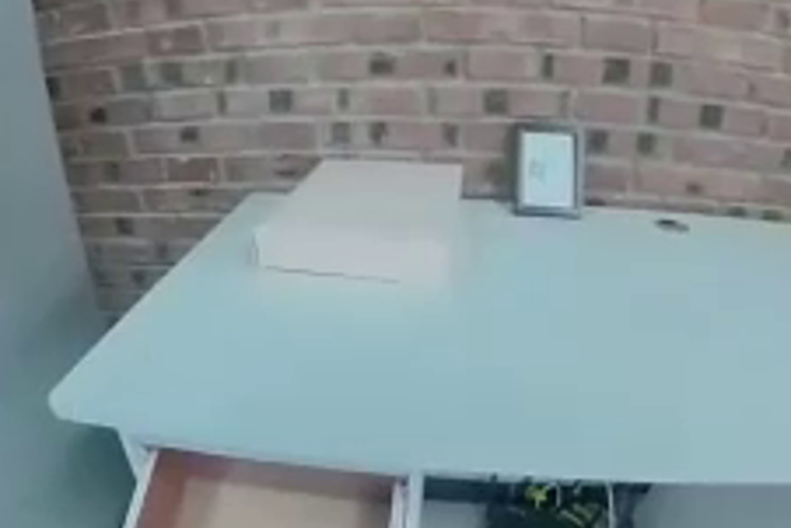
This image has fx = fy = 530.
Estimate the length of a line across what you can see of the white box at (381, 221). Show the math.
Real size ≈ 24.1 cm
Edge pixels: (273, 211), (457, 228)
Size in pixels = √((457 − 273)² + (228 − 211)²) = 185 px
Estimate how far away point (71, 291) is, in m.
0.976
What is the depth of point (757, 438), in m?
0.382
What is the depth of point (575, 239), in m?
0.746
